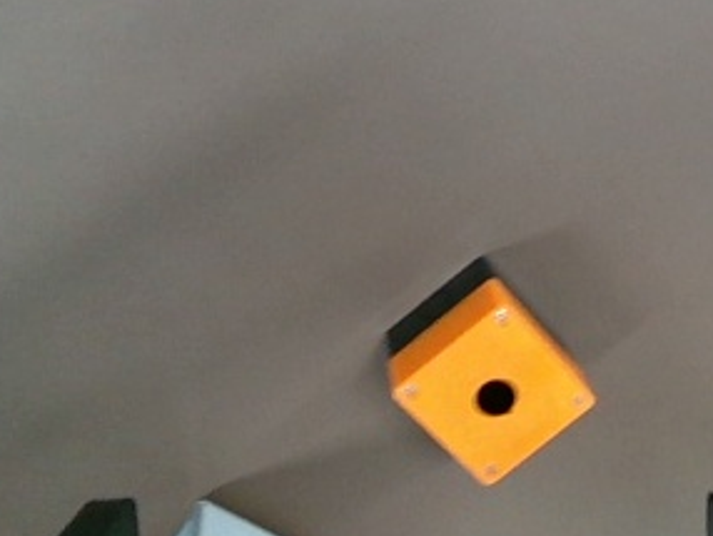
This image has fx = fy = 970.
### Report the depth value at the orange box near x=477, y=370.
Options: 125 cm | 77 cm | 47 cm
47 cm

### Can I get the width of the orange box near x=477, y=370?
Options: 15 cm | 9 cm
9 cm

